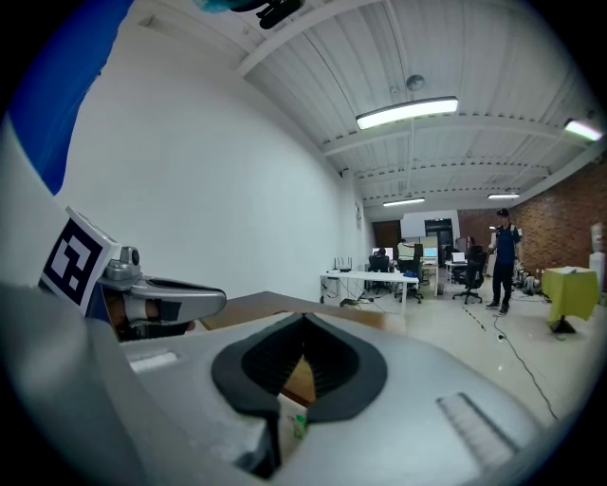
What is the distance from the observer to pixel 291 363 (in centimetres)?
8.2

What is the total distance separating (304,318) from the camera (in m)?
0.096

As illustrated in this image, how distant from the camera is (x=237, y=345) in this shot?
0.060 m
